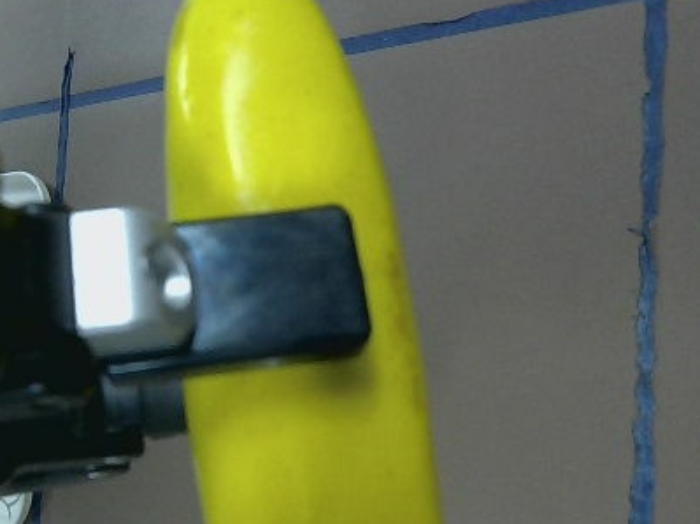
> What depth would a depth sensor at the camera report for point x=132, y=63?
55 centimetres
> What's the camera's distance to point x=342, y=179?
13 centimetres
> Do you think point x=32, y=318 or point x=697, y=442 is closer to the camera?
Point x=32, y=318
